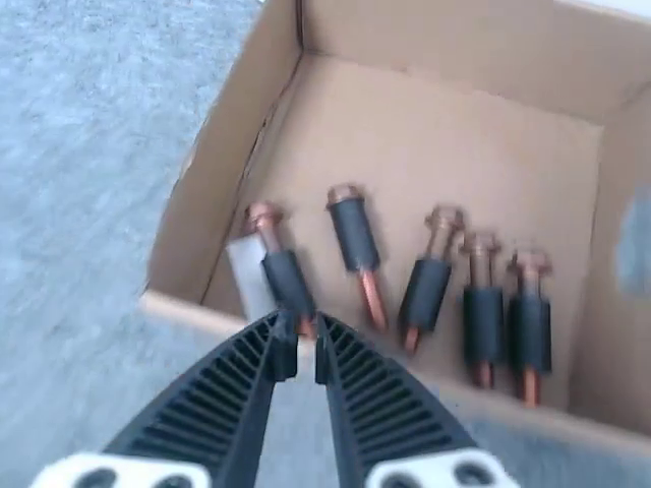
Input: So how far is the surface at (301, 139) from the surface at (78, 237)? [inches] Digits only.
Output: 5.0
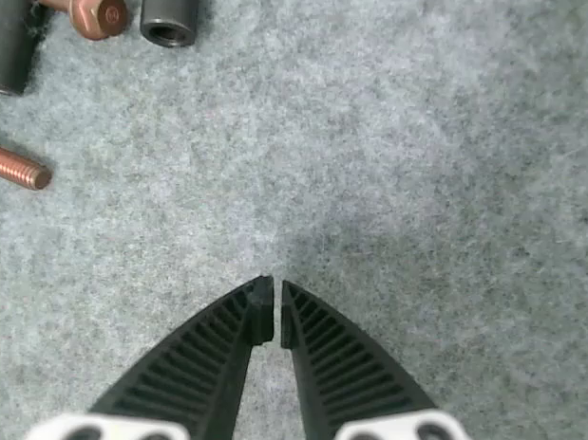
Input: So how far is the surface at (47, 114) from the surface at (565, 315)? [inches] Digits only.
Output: 7.3
